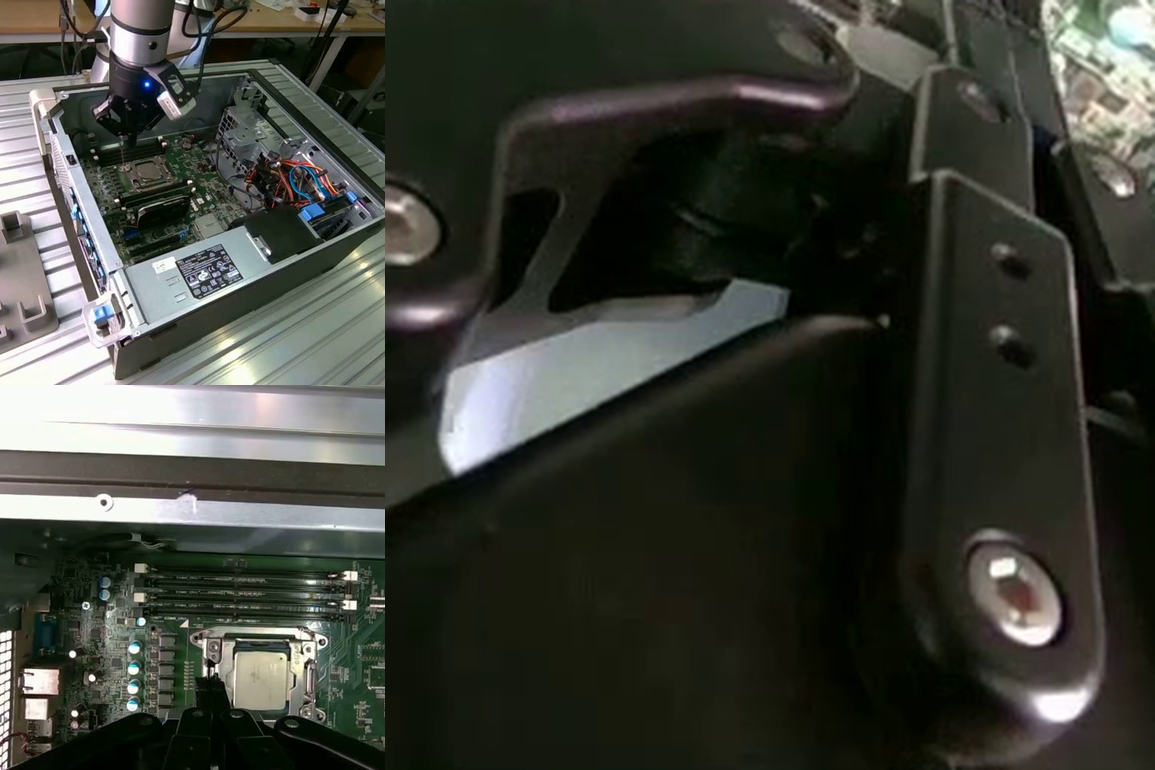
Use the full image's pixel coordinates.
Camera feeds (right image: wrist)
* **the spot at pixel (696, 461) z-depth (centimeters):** 8
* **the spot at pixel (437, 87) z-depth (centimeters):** 9
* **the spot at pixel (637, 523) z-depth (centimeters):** 7
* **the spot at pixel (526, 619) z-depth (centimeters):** 6
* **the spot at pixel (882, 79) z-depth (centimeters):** 13
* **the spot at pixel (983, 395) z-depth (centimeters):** 8
